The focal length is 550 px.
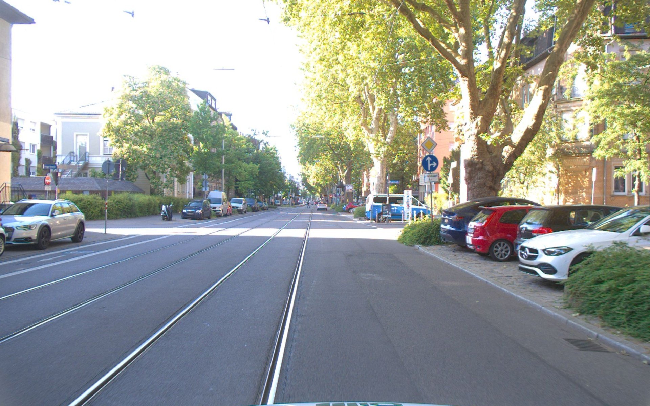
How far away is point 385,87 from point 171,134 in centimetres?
2199

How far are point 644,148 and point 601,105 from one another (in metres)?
8.19

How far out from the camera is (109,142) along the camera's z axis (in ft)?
189

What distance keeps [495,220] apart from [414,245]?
17.2ft

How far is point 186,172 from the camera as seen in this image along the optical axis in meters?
57.4

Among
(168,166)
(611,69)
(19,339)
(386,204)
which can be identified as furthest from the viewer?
(168,166)

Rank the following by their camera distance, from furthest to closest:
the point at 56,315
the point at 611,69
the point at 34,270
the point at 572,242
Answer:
the point at 611,69 > the point at 34,270 > the point at 572,242 > the point at 56,315

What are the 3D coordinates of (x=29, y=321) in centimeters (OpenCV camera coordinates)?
(-385, 149, 699)

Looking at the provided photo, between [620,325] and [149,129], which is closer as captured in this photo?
[620,325]

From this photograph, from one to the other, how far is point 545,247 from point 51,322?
7.85 m

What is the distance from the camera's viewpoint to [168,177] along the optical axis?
49719 mm

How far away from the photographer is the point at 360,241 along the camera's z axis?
808 inches

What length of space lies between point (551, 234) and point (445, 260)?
4.81 metres

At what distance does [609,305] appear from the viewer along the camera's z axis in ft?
24.1

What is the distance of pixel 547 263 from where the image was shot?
31.7ft

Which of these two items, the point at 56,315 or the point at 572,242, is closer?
the point at 56,315

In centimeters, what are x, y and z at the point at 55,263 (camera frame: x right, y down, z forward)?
(-698, 154, 1389)

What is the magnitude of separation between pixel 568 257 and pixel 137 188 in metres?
45.4

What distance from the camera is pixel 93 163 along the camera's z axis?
188ft

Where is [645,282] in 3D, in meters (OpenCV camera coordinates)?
(3.86, 0.97, 6.69)

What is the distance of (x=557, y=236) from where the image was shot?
9998 mm

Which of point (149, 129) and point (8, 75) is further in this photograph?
point (149, 129)

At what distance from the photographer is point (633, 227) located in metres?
9.62
